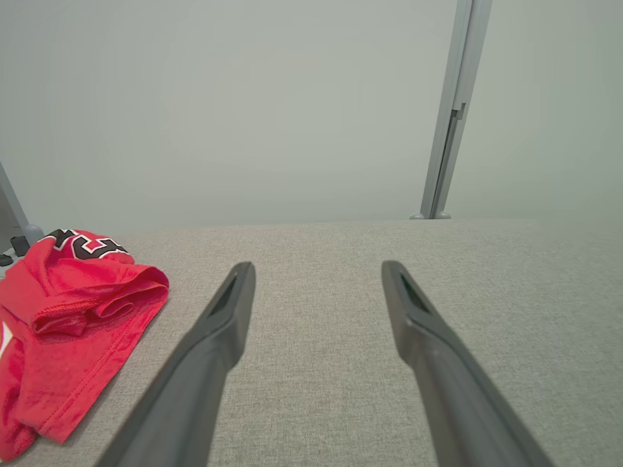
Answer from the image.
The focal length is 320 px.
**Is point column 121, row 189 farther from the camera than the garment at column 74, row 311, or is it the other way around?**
point column 121, row 189

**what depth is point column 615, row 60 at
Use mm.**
about 639 mm

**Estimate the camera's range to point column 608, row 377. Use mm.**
about 230 mm

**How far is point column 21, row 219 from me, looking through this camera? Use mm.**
about 790 mm

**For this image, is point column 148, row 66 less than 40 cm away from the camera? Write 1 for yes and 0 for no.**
0

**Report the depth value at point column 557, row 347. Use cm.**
about 25.7 cm

